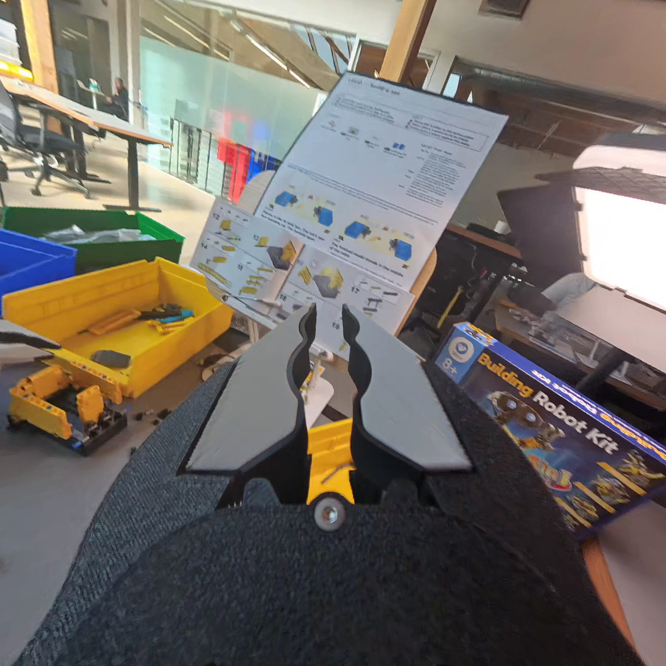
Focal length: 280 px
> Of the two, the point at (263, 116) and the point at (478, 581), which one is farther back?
point at (263, 116)
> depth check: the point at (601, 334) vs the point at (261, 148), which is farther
point at (261, 148)
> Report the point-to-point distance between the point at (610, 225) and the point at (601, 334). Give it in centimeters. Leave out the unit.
17.5
